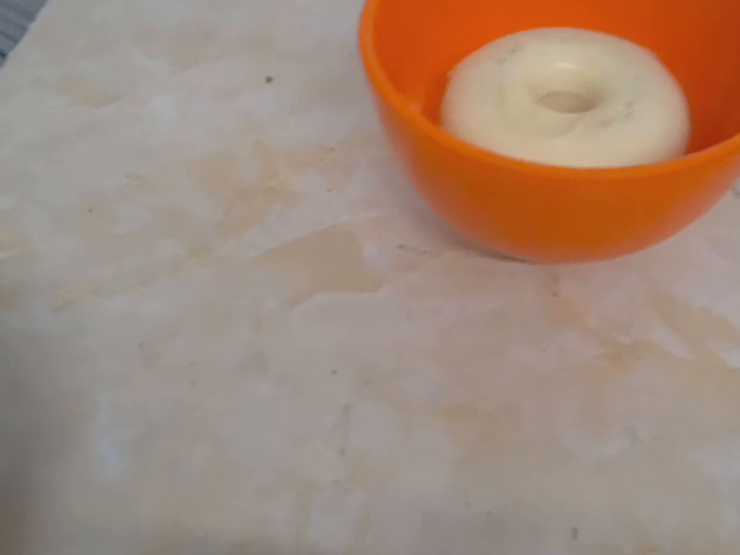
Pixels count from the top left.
### Which of these two is further from the camera: the spot at (276,382), the spot at (290,44)?
spot at (290,44)

### Less than 40 cm from the camera: is that where the spot at (347,244) is?
yes

### What's the camera depth reading for the spot at (581,73)? (Unit: cm) Digits only.
19.2

### distance from camera to the spot at (197,416)? (Unit: cm) Digits only.
18.0

### How far is the spot at (503,126) from where the picture was taken? (Unit: cm) Digits only.
18.0

### For this image, determine the depth of the spot at (477,389). (Unit: cm) Digits only.
17.9

